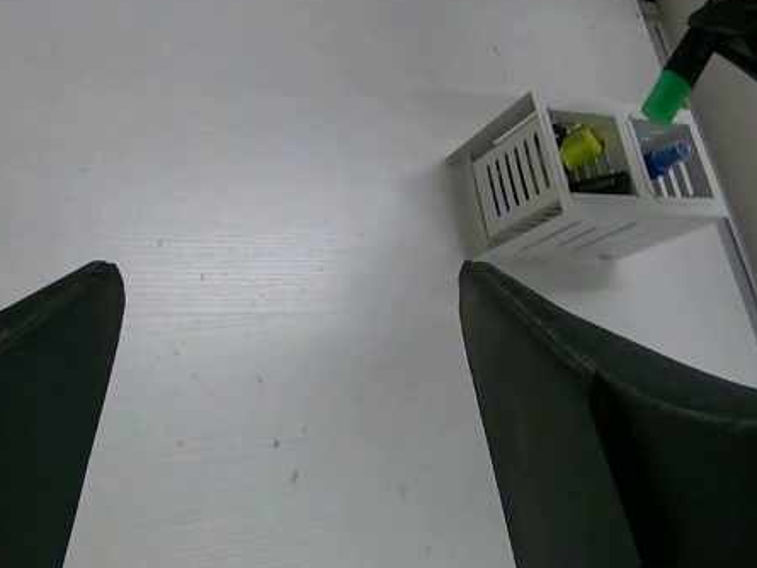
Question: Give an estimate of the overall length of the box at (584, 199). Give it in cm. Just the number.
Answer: 22.4

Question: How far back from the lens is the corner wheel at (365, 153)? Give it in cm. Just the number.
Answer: Not in the image

